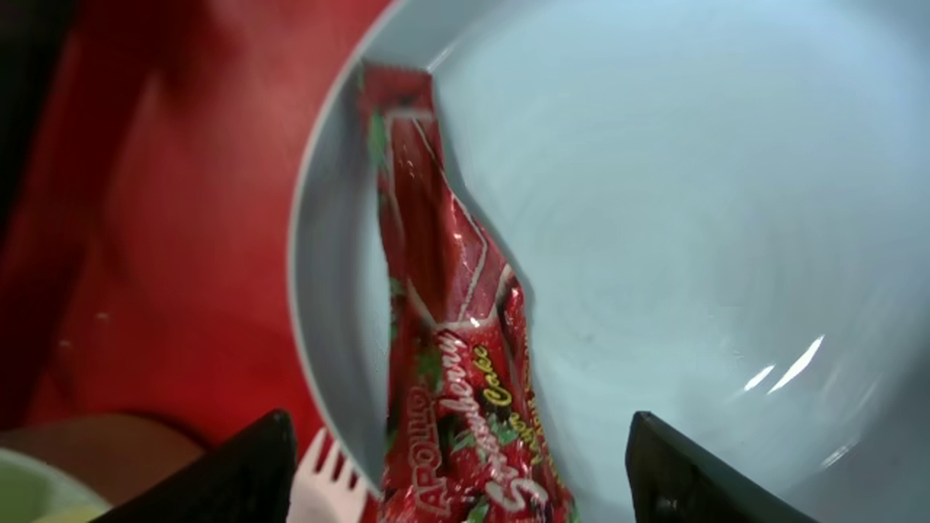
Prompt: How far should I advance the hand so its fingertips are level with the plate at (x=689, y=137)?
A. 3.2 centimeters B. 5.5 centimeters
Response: B.

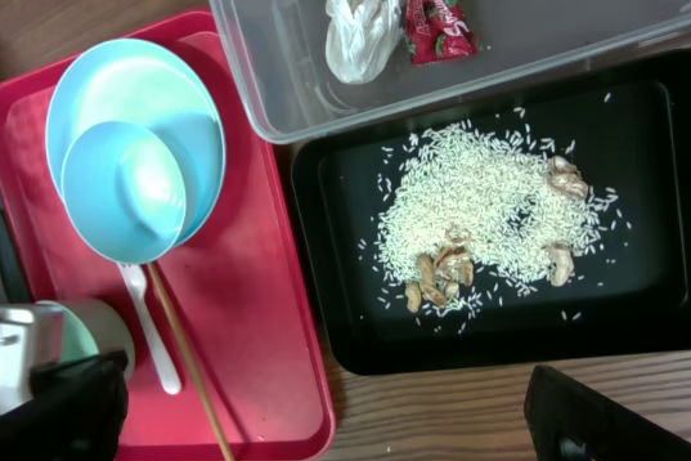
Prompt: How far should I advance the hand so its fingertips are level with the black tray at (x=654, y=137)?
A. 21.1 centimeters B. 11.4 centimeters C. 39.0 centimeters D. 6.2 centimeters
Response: A.

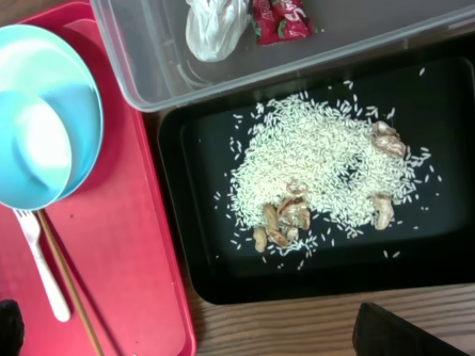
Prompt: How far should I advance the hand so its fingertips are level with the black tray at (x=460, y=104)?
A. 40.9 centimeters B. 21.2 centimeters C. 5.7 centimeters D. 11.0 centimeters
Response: B.

